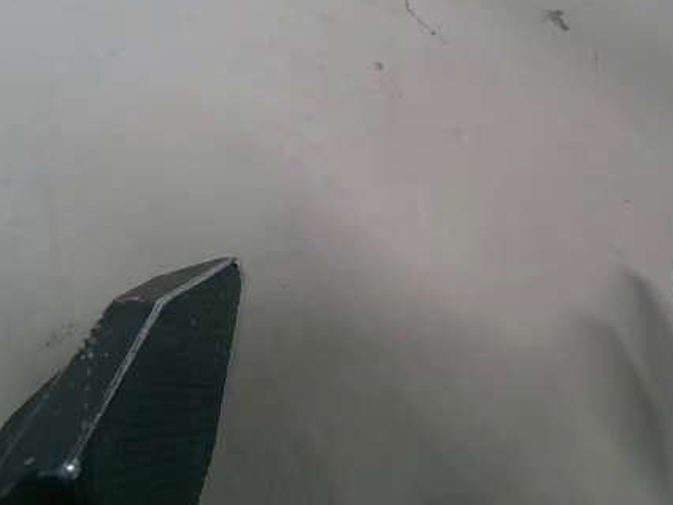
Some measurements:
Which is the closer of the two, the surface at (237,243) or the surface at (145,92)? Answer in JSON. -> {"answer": "surface at (237,243)"}
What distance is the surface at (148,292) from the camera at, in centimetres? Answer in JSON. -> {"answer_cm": 8.1}
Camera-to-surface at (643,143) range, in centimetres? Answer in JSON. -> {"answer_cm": 12.6}
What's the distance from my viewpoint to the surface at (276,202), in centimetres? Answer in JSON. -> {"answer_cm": 12.0}
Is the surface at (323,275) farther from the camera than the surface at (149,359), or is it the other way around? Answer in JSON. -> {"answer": "surface at (323,275)"}
